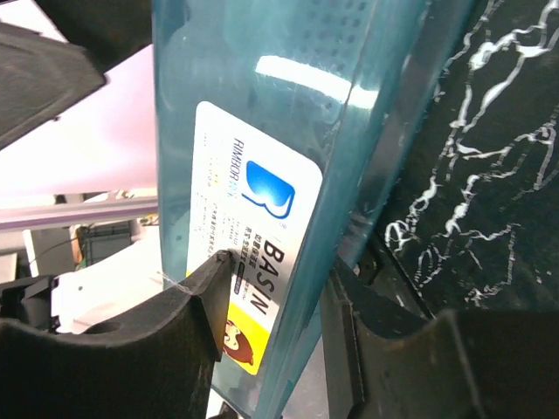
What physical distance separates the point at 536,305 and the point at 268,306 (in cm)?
19.3

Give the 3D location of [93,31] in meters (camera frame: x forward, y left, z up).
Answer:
(0.212, 0.103, 0.098)

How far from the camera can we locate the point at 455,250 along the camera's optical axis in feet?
0.963

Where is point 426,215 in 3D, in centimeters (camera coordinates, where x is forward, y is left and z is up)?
(31.8, -12.6, -0.5)

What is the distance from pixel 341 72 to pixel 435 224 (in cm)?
24.3

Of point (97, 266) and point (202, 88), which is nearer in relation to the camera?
point (202, 88)

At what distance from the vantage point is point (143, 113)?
2.037ft

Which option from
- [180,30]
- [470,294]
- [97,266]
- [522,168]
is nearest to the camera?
[180,30]

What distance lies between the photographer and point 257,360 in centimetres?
17.1

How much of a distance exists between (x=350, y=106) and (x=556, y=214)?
0.191 m

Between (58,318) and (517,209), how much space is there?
433 mm

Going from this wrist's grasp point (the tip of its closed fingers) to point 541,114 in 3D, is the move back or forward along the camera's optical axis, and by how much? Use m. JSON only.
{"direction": "forward", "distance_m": 0.073}

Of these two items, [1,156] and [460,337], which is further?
[1,156]

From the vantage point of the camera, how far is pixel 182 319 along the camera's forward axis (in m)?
0.082

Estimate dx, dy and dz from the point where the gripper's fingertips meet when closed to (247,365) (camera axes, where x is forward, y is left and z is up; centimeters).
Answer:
(2.8, 1.3, -5.4)

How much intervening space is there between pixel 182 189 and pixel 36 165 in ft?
1.877

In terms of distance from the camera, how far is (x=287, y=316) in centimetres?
14.8

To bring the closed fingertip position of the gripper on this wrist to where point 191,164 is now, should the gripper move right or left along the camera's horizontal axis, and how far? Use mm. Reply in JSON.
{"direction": "left", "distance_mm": 34}

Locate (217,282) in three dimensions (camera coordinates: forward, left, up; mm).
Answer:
(115, 19, -22)

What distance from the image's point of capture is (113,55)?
22.0 centimetres

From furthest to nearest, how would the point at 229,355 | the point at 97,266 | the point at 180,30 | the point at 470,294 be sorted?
1. the point at 97,266
2. the point at 470,294
3. the point at 229,355
4. the point at 180,30

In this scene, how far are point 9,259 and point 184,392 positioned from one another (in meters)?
2.994

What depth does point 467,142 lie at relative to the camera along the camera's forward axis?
10.76 inches

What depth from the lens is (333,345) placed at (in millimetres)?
99

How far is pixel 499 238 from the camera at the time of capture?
0.257 metres

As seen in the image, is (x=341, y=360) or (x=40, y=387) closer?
(x=40, y=387)

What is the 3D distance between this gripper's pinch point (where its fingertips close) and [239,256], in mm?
15
